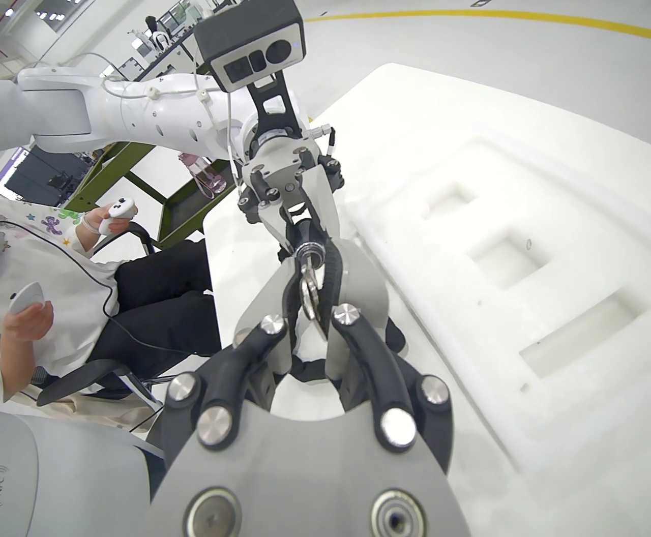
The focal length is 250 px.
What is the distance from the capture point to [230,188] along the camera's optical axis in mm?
882

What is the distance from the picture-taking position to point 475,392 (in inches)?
7.24

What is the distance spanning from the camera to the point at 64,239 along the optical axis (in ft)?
2.158

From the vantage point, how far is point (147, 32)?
3.987m

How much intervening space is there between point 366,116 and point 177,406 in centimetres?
55.3

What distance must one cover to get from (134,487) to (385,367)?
20.10 inches

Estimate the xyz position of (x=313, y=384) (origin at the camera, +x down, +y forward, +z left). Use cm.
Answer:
(15.2, 29.6, 0.1)

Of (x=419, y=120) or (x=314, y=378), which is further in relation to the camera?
(x=419, y=120)

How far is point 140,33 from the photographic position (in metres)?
3.918

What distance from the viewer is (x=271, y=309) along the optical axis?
0.309 ft

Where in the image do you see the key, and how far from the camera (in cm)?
(310, 296), 11.6 cm

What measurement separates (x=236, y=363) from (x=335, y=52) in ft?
10.462

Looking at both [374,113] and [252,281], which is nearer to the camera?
[252,281]

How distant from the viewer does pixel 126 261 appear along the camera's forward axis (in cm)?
79.8

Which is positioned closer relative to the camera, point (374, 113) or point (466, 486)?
point (466, 486)

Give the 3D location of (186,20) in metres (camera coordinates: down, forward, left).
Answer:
(-4.503, 4.169, 2.354)

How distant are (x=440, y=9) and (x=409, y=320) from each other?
2826 mm

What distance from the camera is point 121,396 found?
69.5 centimetres
